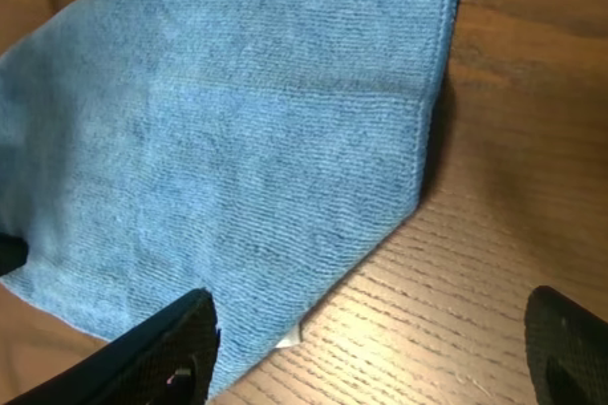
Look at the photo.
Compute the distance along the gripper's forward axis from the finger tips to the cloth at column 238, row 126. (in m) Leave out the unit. 0.109
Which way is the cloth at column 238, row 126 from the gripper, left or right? left
